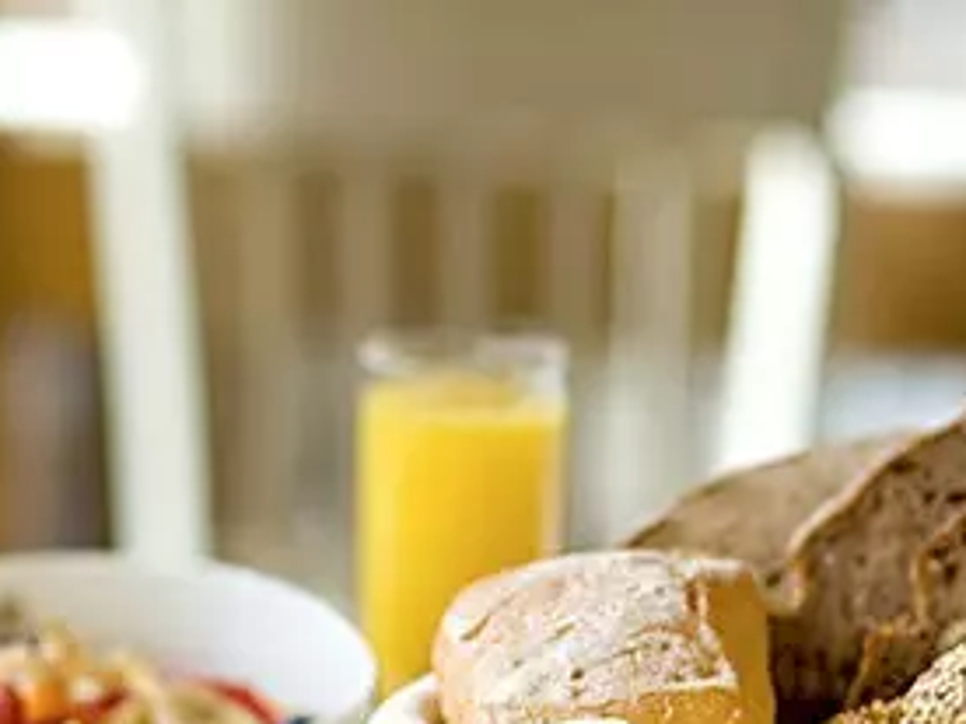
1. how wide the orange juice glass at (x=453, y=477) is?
0.08 meters
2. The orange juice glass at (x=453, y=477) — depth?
1.87 meters
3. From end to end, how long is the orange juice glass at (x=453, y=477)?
0.14 meters
